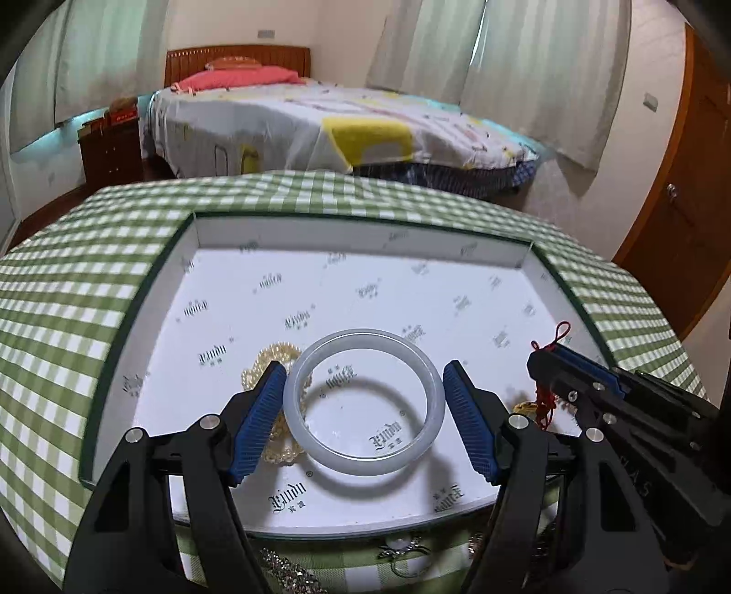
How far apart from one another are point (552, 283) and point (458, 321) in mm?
118

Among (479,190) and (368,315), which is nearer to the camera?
(368,315)

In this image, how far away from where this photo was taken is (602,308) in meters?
0.27

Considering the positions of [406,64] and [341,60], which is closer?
[406,64]

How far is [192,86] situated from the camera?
1.16m

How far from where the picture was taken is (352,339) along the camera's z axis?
0.13 meters

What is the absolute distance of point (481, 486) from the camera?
0.12 meters

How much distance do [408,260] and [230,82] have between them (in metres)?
1.91

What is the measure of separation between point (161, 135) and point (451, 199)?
5.146 ft

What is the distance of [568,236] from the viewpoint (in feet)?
1.53

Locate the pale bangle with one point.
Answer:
(363, 401)

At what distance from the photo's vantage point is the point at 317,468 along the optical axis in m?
0.12

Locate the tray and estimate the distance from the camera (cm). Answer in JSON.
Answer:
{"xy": [137, 315], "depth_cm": 12.2}

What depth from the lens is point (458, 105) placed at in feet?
4.64

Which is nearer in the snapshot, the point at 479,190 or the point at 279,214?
the point at 279,214

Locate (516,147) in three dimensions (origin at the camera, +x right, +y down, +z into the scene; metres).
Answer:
(0.747, -0.732, 1.115)

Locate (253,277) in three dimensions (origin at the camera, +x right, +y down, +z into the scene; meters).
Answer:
(-0.084, -0.013, 0.199)

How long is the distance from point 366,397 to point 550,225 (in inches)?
21.56

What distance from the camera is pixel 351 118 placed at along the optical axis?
432 millimetres
